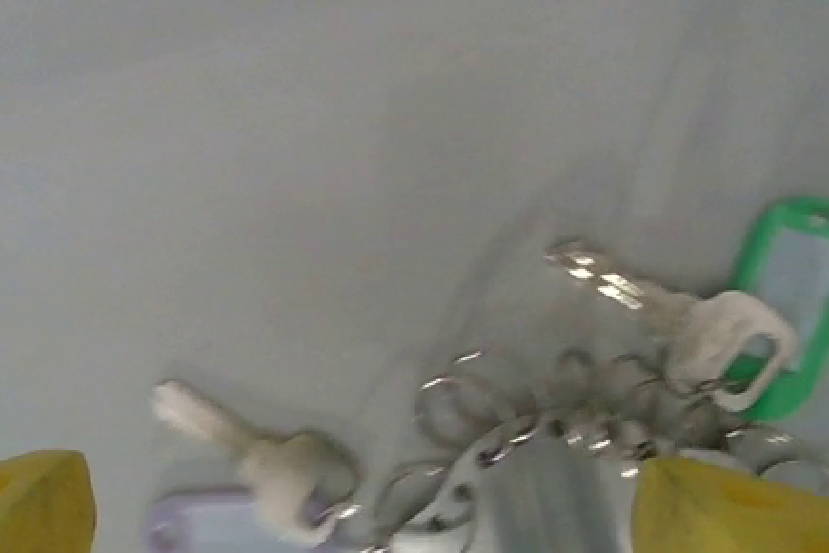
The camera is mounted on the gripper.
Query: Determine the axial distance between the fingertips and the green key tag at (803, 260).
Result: It's 6.8 cm.
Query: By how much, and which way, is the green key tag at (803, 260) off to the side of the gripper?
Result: Best guess: 9.2 cm to the right.
